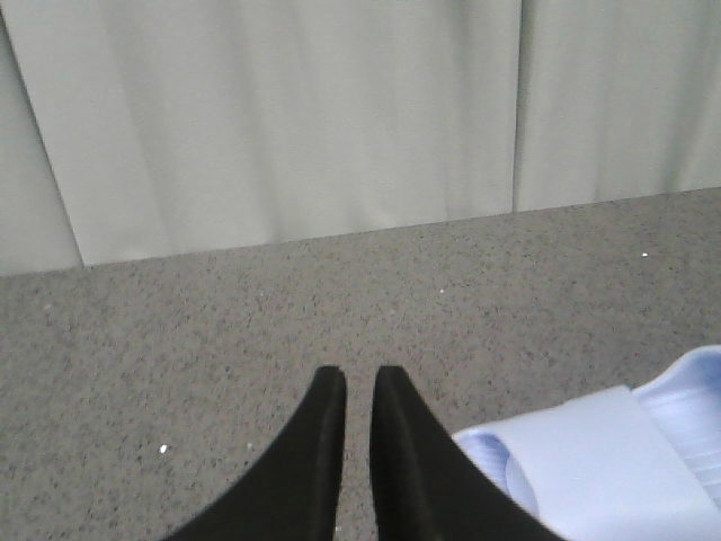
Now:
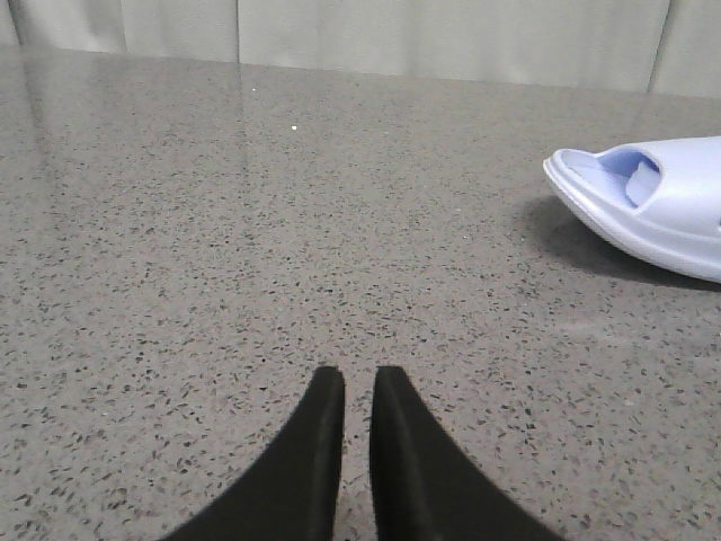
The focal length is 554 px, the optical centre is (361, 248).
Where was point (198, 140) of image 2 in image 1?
[32, 463]
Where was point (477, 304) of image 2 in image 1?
out of view
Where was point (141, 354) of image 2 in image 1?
out of view
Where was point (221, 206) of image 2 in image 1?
out of view
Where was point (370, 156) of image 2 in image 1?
[235, 435]
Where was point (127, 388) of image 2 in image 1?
out of view
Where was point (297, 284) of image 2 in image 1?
out of view
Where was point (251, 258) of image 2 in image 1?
out of view
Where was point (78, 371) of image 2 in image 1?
out of view
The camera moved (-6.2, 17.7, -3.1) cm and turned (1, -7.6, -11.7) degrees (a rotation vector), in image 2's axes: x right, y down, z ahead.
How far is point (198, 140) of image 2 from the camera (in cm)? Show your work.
Match in image 1: (32, 463)
Lens distortion: small
With the camera's turn undone = (32, 463) rotated by (-1, 7.6, 11.7) degrees = (88, 399)
Shift in y = 399 − 140 = 259 px
Pixels from centre = 399 − 248 = 151 px
Depth = (focal length × move down − pixels from centre × move ahead) / shift = (554 × 17.7 − 151 × (-3.1)) / 259 = (9805.8 − (-468.1)) / 259 = 10273.9 / 259 = 39.7 cm
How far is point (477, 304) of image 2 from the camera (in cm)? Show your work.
Match in image 1: out of view, so can't triangulate
Depth by eye ≈ 24.6 cm
